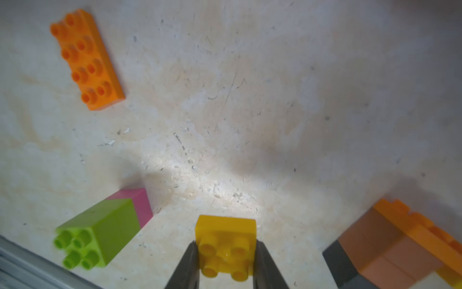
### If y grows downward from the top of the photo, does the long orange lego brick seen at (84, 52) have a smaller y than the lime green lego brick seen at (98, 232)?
yes

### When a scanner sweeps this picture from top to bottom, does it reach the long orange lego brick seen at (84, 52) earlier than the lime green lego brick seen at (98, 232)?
yes

